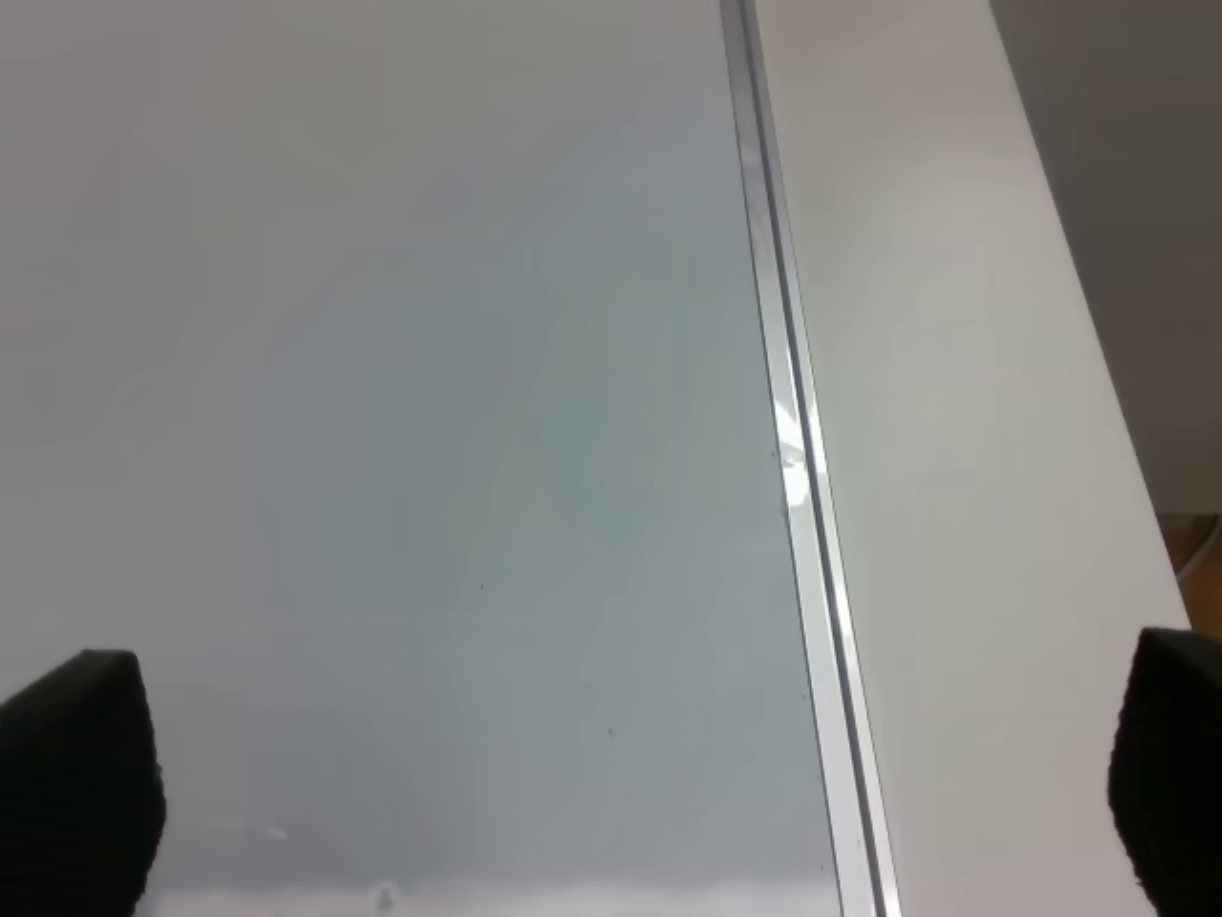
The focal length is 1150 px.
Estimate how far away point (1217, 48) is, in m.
0.684
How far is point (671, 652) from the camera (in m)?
0.374
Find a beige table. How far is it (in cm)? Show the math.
Location: (955, 381)
Edges: (828, 478), (1126, 431)
Span in pixels = √((1126 − 828)² + (478 − 431)²) = 302 px
True span ≈ 12.0 cm
Depth = focal length × true span / span in pixels = 1150 × 12.0 / 302 = 45.7 cm
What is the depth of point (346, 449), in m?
0.419
